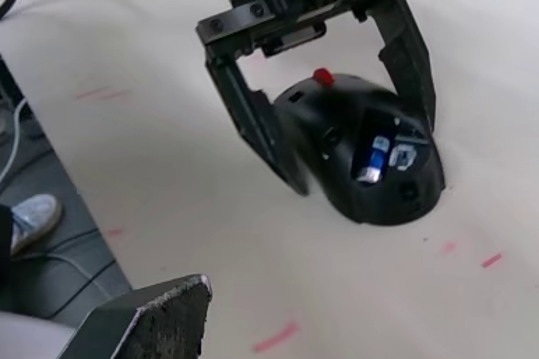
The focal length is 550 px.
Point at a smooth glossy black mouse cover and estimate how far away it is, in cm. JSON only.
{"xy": [367, 148], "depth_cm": 24.9}
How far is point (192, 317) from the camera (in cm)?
9.4
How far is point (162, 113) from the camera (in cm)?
31.1
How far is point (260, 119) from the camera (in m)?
0.245
